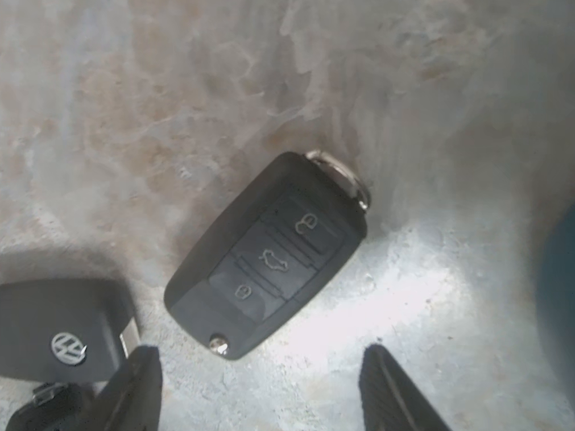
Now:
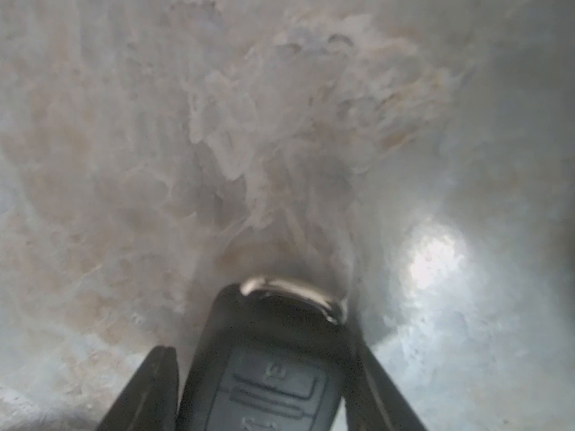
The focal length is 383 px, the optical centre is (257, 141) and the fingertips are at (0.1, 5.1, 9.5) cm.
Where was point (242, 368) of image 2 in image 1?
[285, 208]
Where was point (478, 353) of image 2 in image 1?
[444, 270]
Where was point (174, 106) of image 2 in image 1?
[277, 1]
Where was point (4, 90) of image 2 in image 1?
out of view
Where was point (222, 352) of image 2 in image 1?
[275, 191]
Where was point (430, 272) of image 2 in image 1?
[427, 191]
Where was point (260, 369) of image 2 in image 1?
[298, 216]
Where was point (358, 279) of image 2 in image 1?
[372, 182]
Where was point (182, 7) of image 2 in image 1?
out of view
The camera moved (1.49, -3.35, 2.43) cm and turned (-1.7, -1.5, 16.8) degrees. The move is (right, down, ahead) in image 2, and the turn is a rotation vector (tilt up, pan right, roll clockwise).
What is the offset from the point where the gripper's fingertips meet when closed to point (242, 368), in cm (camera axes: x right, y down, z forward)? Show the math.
Match in image 1: (285, 208)
Lens distortion: small
With the camera's turn undone = (285, 208) rotated by (1.7, 1.5, -16.8) degrees = (311, 184)
Shift in y = 184 - 368 = -184 px
Pixels from centre = 184 - 141 = 43 px
Depth = (focal length · move down - pixels from centre · move ahead) / shift = (383 · (-3.35) - 43 · 2.43) / (-184) = (-1283.05 - 104.49) / (-184) = -1387.54 / (-184) = 7.5 cm
Right of the camera ≈ -0.3 cm
Down from the camera ≈ 4.1 cm
From the fingertips = (right, down, depth) - fingertips = (-0.3, 4.1, 7.5) - (0.1, 5.1, 9.5) = (-0.4, -1.0, -2.0) cm
If I closed now, would that point be between the fingertips? maybe
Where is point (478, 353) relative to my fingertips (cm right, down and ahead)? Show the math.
Match in image 1: (444, 270)
Lens distortion: small
With the camera's turn undone = (444, 270) rotated by (1.7, 1.5, -16.8) degrees = (483, 198)
Shift in y = 198 - 353 = -155 px
Pixels from centre = 198 - 141 = 57 px
Depth = (focal length · move down - pixels from centre · move ahead) / shift = (383 · (-3.35) - 57 · 2.43) / (-155) = (-1283.05 - 138.51) / (-155) = -1421.56 / (-155) = 9.2 cm
Right of the camera ≈ 5.3 cm
Down from the camera ≈ 4.7 cm
From the fingertips = (right, down, depth) - fingertips = (5.3, 4.7, 9.2) - (0.1, 5.1, 9.5) = (5.2, -0.4, -0.3) cm
If I closed now, would that point be between the fingertips? no
